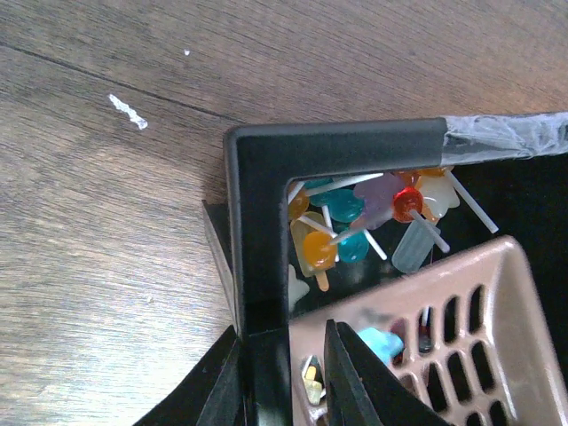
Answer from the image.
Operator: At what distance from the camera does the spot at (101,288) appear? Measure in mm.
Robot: 132 mm
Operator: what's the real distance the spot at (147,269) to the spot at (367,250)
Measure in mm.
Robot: 92 mm
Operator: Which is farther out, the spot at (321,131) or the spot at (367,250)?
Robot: the spot at (367,250)
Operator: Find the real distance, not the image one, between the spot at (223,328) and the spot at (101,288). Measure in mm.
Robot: 52 mm
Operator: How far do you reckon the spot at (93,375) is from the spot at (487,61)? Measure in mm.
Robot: 219 mm
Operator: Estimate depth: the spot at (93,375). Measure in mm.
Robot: 139 mm
